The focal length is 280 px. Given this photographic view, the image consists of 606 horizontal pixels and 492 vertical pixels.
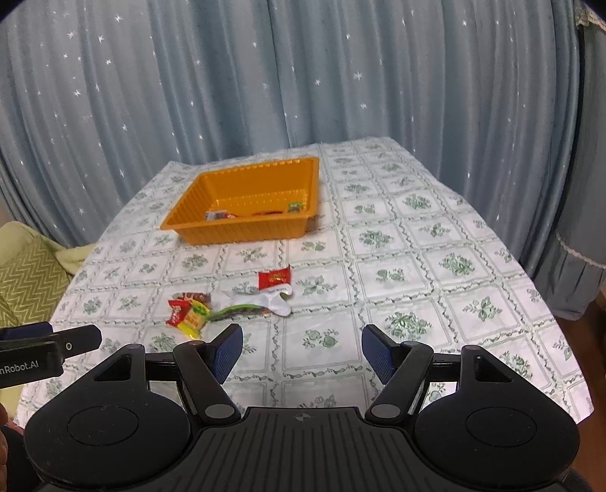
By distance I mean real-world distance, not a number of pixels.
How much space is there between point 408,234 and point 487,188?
948 mm

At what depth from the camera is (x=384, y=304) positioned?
33.4 cm

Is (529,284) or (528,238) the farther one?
(528,238)

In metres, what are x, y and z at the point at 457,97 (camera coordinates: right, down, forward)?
(0.541, -0.572, 0.756)

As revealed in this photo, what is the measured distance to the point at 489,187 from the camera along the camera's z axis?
41.22 inches

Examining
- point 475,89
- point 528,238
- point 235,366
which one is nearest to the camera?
point 235,366

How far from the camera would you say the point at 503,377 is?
0.207 ft

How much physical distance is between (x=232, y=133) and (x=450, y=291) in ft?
2.852

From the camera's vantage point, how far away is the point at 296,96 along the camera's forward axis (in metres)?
0.785

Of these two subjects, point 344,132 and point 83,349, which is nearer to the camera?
point 83,349

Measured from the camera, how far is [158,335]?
1.129 ft

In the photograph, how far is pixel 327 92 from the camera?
80.9 centimetres

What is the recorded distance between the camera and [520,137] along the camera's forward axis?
0.850 m

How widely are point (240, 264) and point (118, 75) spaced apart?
0.864 m

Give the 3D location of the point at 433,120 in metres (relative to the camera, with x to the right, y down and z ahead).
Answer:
(0.476, -0.514, 0.862)

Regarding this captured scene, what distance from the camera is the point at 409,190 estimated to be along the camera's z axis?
1.713 feet

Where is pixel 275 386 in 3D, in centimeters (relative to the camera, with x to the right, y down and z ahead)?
(-2.7, 12.8, 27.2)

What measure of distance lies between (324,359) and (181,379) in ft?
0.770

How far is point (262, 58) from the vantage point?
26.62 inches

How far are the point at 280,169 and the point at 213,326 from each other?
358 millimetres

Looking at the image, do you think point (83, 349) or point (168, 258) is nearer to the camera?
point (83, 349)

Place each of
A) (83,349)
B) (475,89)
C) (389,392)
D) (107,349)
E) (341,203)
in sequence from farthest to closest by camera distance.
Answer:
(475,89), (341,203), (107,349), (83,349), (389,392)

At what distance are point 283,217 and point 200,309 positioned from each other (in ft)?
0.584
